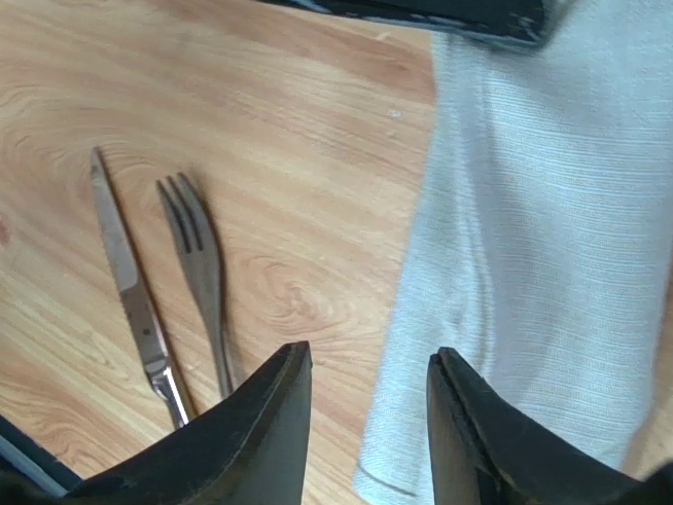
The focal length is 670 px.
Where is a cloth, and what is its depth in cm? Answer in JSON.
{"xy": [534, 277], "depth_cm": 22.0}
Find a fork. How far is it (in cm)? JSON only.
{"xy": [186, 215], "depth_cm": 29.1}
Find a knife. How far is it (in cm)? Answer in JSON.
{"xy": [145, 328], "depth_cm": 32.0}
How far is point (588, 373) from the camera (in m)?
0.216
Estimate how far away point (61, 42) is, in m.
0.316
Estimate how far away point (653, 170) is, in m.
0.195
